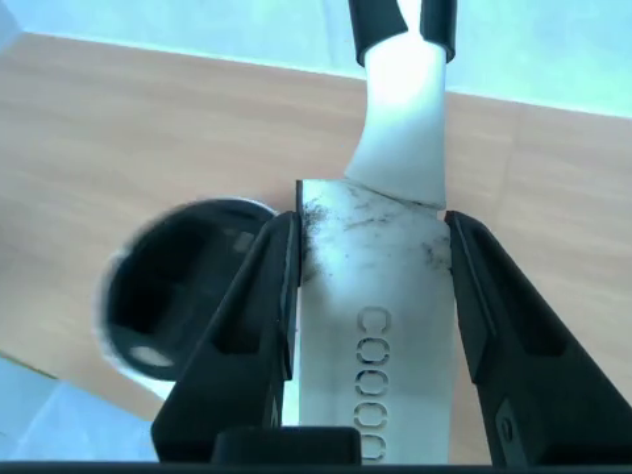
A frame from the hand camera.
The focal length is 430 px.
Q: Work out how far the point at <615, 267> is from the camera's viewpoint. Measure in centimeters. Number only.
A: 48.4
Q: How much distance separates the camera from the point at <495, 109>? Measure in centimeters. Number only.
A: 62.9
Q: I want to know how far the point at <16, 103> is from the camera. Measure in centimeters. Number only.
A: 89.5
Q: Say the depth of the point at <312, 266>. Measure in centimeters. Number only.
A: 13.1
Q: Next, the distance between the point at <615, 267> and the point at <495, 109>. Measure in centimeters. Number only.
A: 28.4
Q: Of the point at <554, 257> and the point at <279, 187>, is the latter farther from the camera?
A: yes
Q: distance camera the point at <241, 121>
Measure in centimeters. Number only.
A: 74.9
Q: Estimate, in the real 3D scene, the distance from the point at <279, 187> to the point at <312, 266>. Measure in centimeters. Number only.
A: 52.1
